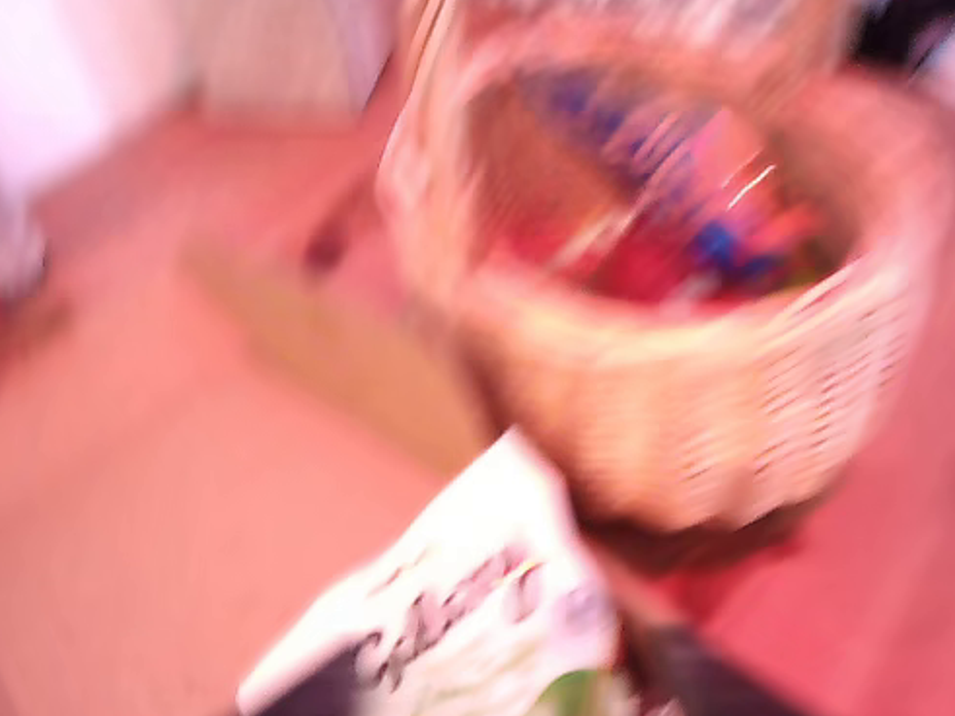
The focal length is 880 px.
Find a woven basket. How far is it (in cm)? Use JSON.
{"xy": [726, 419], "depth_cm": 29.4}
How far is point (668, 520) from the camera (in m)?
0.339
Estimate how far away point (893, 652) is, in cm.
32.4
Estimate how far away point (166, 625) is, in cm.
30.3
